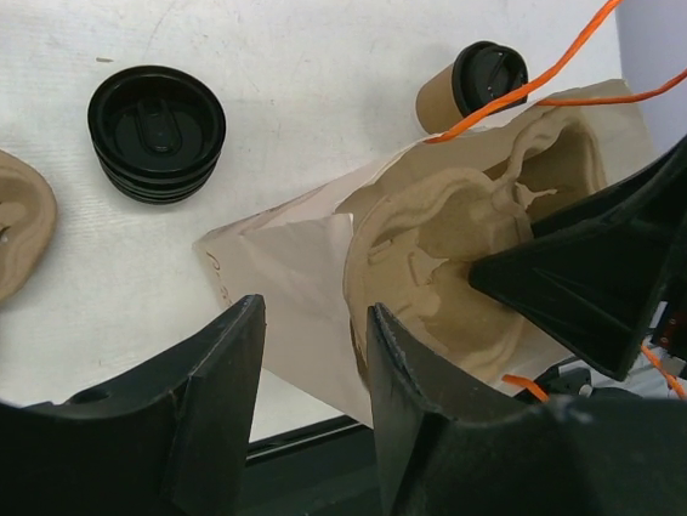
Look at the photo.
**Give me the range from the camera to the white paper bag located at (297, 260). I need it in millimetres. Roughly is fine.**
From the viewpoint of this photo, the white paper bag located at (297, 260) is 214 millimeters away.

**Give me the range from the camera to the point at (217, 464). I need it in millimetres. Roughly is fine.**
From the viewpoint of this photo, the point at (217, 464) is 95 millimeters away.

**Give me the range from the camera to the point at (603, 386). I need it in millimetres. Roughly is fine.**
From the viewpoint of this photo, the point at (603, 386) is 594 millimeters away.

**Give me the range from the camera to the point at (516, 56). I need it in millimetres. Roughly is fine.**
From the viewpoint of this photo, the point at (516, 56) is 458 millimeters away.

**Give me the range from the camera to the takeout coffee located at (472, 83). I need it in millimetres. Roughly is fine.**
From the viewpoint of this photo, the takeout coffee located at (472, 83) is 439 millimeters away.

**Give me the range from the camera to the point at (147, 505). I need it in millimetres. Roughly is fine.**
From the viewpoint of this photo, the point at (147, 505) is 64 millimeters away.

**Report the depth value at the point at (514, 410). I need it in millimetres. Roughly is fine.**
The z-distance from the camera to the point at (514, 410) is 68 millimeters.

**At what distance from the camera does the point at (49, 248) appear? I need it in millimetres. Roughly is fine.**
The point at (49, 248) lies at roughly 363 millimeters from the camera.

